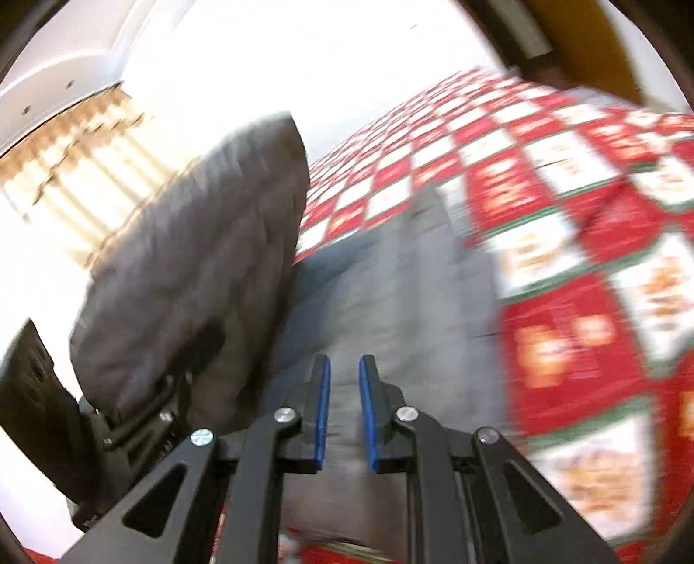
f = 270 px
> Point (286,417) is less than 120 mm from camera, true? Return a boolean.
True
> distance from camera to point (378,194)? Reply in plain English.
Point (378,194) sits about 492 mm away.
> What's the depth of point (310,233) in this frame? Reply in plain English.
Approximately 589 mm.
> How far does point (410,109) lie from the point of view of this shot? Reply in plain English.
It's 855 mm away.
> depth from camera for point (492,155)
Reply in plain English.
Estimated at 327 mm.
> is point (519,186) nearer to camera compared to point (474,139)
Return a boolean.
True
> need distance point (378,194) to point (492,155)
Reply in plain English.
229 mm or so.
